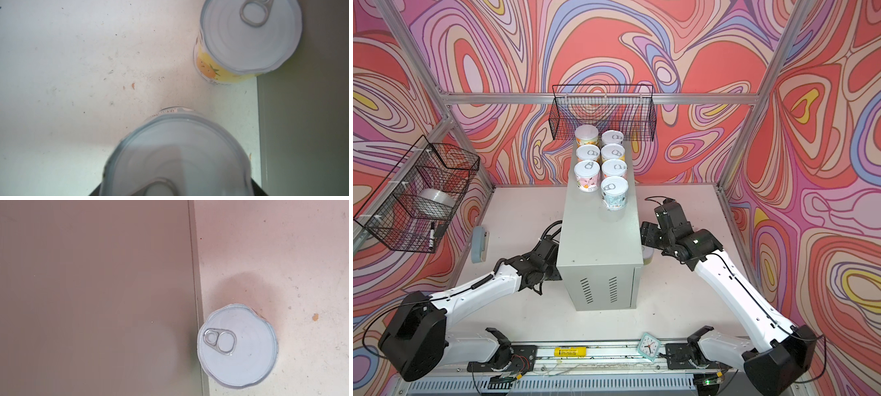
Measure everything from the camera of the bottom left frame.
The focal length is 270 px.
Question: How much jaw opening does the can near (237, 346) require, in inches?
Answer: 2.9

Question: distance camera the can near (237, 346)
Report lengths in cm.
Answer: 25.8

